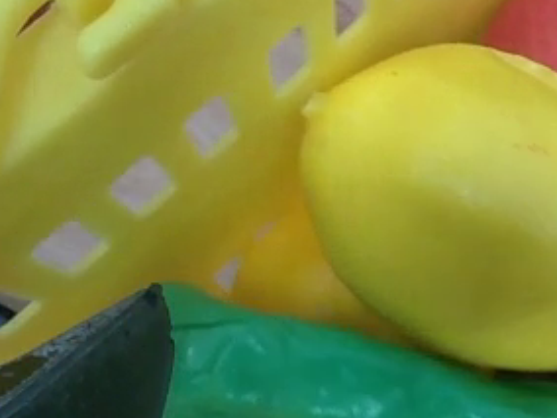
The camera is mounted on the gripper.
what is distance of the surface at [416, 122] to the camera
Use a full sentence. The photo places the surface at [416, 122] at a depth of 16.1cm.
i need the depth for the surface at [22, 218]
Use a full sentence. The distance between the lens and the surface at [22, 218] is 12.9cm.
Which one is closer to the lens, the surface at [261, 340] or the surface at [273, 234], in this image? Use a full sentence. Comparing the surface at [261, 340] with the surface at [273, 234], the nearer to the camera is the surface at [261, 340].
